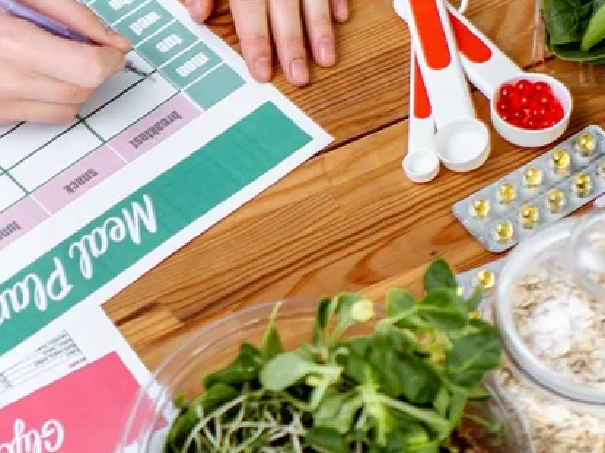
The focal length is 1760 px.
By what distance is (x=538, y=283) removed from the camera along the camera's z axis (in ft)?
2.85

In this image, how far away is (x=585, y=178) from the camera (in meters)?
1.06

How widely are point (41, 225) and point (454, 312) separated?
0.31 metres

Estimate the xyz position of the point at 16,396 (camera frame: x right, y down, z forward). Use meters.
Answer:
(-0.16, 0.09, 0.96)

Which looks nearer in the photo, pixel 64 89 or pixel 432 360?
pixel 432 360

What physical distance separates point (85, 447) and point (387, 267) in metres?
0.21

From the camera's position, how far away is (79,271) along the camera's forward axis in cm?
100

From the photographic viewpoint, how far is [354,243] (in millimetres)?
1037

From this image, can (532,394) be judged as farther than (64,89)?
No

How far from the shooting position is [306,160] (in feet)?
3.49

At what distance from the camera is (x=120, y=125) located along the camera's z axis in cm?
107

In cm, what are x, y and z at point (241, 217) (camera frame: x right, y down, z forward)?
(-4, -1, 104)

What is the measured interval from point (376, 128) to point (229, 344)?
0.73 ft

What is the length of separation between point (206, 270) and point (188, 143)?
3.5 inches

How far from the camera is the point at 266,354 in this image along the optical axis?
829mm

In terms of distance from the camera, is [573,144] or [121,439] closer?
[121,439]

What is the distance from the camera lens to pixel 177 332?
0.99 m

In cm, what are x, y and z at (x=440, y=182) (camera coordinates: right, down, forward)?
(8, -3, 106)

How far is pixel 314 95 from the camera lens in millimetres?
1096

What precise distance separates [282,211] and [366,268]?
6cm

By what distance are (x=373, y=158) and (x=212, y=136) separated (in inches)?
3.8
